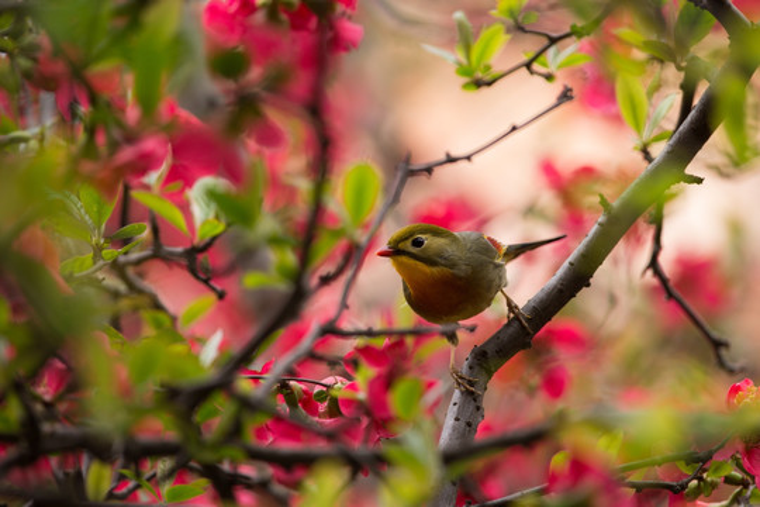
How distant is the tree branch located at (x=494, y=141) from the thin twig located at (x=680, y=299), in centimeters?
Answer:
About 15.5 cm.
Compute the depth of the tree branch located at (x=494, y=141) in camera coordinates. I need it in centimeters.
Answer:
Roughly 50.7 cm from the viewpoint.
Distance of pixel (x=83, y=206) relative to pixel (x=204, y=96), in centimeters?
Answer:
About 24.8 cm, straight-line.
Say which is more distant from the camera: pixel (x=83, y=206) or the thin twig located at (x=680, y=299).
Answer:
Farther: the thin twig located at (x=680, y=299)
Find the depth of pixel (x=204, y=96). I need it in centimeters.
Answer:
Depth: 69.0 cm.
